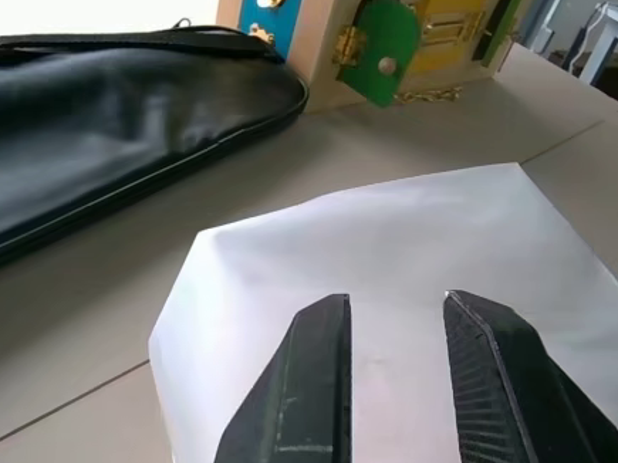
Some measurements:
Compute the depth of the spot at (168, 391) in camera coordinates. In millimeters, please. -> about 207 millimeters
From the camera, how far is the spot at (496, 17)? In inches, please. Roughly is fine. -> about 21 inches
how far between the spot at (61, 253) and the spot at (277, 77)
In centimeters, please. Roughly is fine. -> about 21 centimeters
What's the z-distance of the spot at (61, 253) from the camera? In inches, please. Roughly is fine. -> about 10 inches
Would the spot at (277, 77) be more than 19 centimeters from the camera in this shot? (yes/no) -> yes
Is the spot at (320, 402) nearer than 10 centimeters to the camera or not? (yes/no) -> yes
